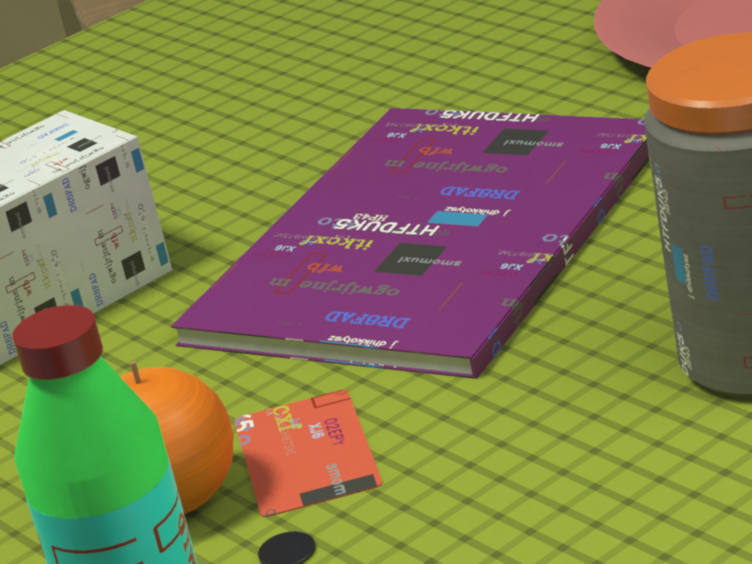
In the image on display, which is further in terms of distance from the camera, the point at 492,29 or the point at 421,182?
the point at 492,29

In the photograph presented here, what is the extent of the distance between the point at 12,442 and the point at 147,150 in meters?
0.309

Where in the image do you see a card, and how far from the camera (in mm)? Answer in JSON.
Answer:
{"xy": [306, 453], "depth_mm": 999}

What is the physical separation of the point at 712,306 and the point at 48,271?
1.160ft

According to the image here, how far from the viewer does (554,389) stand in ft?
3.309

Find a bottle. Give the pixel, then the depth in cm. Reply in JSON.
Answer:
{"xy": [92, 452], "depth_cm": 80.3}

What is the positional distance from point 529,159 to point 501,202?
4.8 centimetres

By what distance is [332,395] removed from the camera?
103.8 cm

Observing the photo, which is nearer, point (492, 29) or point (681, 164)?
point (681, 164)

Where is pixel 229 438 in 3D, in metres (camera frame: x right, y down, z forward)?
(-0.062, 0.067, 0.964)

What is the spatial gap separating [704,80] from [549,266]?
0.188 m

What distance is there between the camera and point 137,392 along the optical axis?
0.950 metres

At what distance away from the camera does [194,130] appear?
1335mm

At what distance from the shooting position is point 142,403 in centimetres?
82.7

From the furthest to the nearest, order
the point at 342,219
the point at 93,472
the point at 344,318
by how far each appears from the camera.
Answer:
the point at 342,219 → the point at 344,318 → the point at 93,472

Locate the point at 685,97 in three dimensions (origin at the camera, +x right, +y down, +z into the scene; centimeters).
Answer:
(12.5, -7.5, 91.3)

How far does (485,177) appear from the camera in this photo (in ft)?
3.877

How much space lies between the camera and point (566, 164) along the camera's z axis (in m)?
1.178

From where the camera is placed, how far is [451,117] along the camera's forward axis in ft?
4.116
